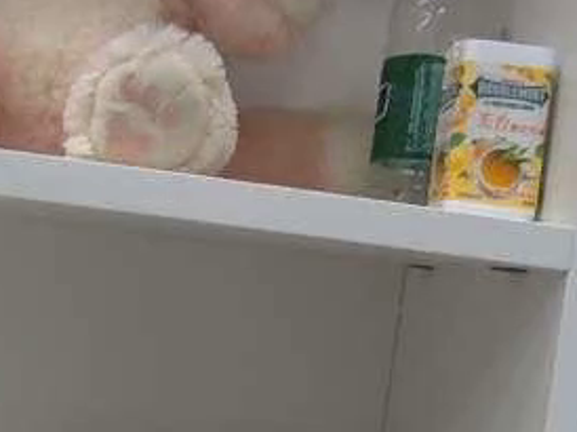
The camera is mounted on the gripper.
| far object the surface at (407, 414) vs the surface at (272, 34) | The surface at (407, 414) |
| the surface at (203, 226) z distance from camera | 14.1 inches |
| distance from camera to the surface at (424, 302) | 20.8 inches |
| the surface at (262, 135) depth (from camera) | 20.2 inches |
| real distance the surface at (403, 348) to the surface at (407, 414) | 2.0 inches |
